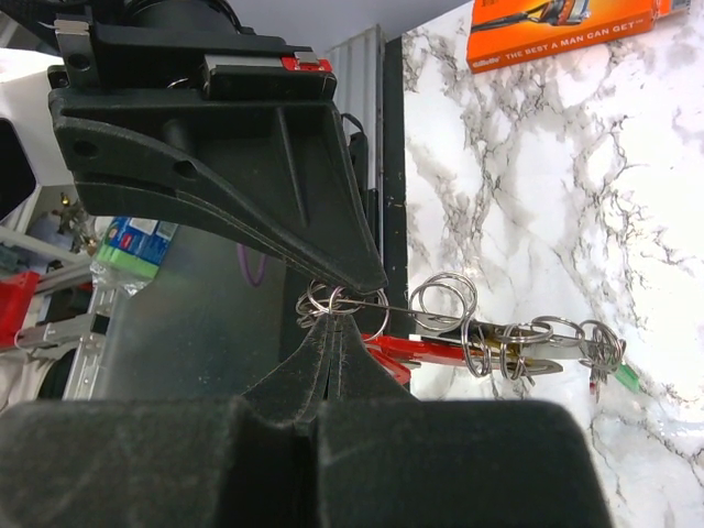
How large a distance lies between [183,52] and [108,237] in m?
0.601

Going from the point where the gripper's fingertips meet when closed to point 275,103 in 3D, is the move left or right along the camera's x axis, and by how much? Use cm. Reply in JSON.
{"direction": "left", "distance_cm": 2.5}

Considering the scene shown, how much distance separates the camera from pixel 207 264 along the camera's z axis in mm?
635

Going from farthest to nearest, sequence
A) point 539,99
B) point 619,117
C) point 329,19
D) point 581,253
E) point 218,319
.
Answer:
point 329,19 → point 218,319 → point 539,99 → point 619,117 → point 581,253

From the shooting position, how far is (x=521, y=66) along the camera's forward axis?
470mm

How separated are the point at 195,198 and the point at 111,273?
2.003 feet

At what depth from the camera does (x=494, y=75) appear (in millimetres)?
485

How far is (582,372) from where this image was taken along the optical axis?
33.5 cm

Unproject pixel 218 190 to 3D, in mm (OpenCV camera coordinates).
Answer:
(-49, -27, 153)

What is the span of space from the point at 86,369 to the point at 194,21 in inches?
27.72

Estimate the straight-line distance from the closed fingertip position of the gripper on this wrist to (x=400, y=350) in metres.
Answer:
0.084

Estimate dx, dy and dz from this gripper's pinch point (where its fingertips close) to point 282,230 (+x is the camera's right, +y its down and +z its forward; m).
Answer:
(-0.020, -0.033, 0.007)

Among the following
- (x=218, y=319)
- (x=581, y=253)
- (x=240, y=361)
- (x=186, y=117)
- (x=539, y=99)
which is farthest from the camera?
(x=218, y=319)

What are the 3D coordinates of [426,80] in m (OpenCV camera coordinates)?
(0.090, -0.233, 0.540)

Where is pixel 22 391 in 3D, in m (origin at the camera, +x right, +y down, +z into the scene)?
(-0.679, 0.254, 0.871)

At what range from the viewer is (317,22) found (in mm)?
629

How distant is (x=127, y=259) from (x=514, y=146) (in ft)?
1.864

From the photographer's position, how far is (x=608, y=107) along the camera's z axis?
401 millimetres

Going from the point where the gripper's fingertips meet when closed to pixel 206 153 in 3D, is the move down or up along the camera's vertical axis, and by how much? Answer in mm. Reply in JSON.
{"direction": "up", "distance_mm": 62}

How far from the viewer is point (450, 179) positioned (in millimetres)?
466

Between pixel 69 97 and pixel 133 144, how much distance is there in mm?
25

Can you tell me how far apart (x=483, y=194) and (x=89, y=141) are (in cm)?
37.0

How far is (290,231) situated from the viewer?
0.158 m

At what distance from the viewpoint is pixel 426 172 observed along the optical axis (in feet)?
1.600

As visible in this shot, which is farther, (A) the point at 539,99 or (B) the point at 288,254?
(A) the point at 539,99

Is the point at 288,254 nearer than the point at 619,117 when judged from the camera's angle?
Yes
